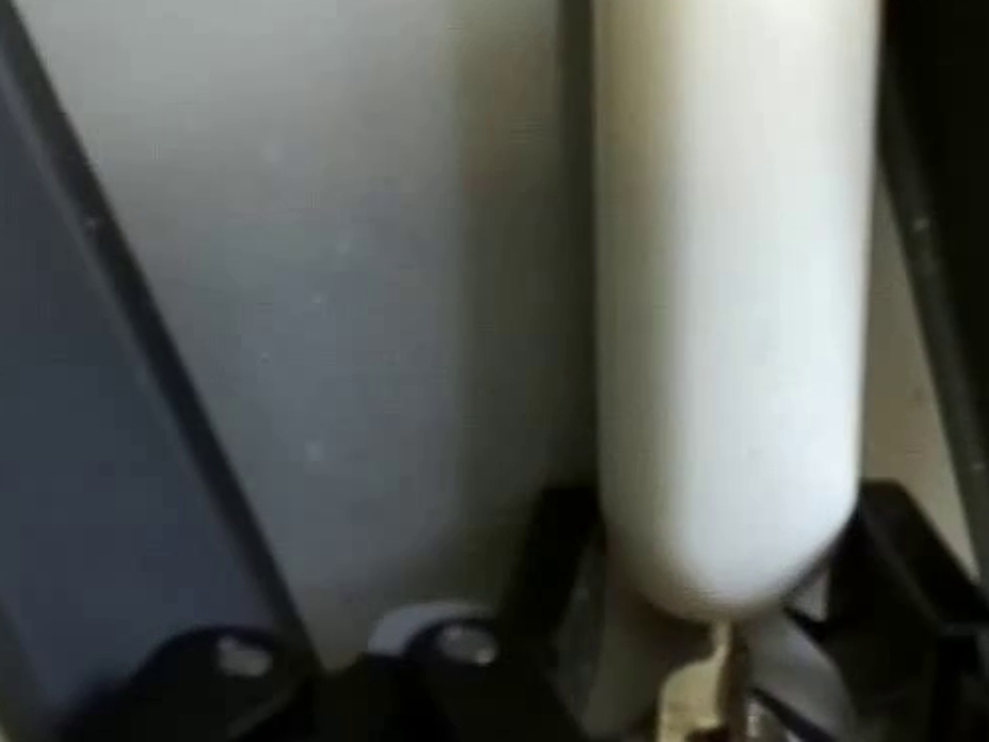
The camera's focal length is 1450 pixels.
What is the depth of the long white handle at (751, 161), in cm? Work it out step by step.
True size ≈ 2.7 cm
Edges: (600, 161), (873, 161)
Size in pixels = 873 − 600 = 273 px
Distance = focal length × true size / size in pixels = 1450 × 2.7 / 273 = 14.3 cm
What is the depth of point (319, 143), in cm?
15.5
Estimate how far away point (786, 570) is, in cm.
15.7
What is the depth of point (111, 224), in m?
0.154
